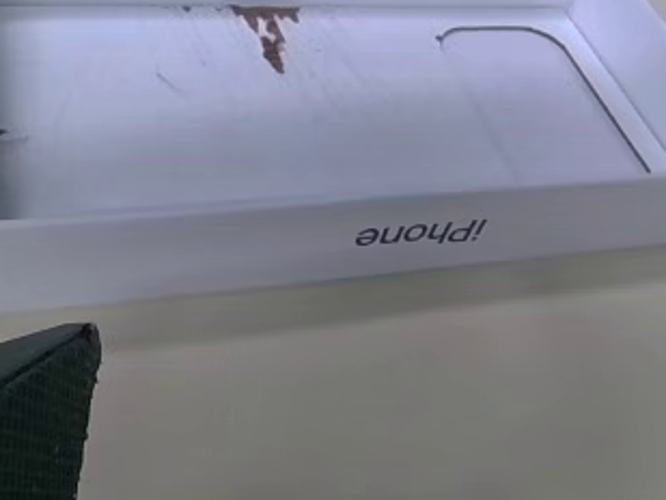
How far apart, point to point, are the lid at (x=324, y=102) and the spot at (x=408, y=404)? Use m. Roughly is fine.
Around 0.10 m, point to point.
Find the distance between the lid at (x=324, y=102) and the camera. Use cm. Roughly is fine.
24 cm, roughly.
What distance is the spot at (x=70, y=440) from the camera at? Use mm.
90 mm or so.
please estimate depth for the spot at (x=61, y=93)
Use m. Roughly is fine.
Somewhere near 0.22 m.
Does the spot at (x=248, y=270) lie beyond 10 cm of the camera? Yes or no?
Yes
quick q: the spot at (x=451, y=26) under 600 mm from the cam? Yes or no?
Yes
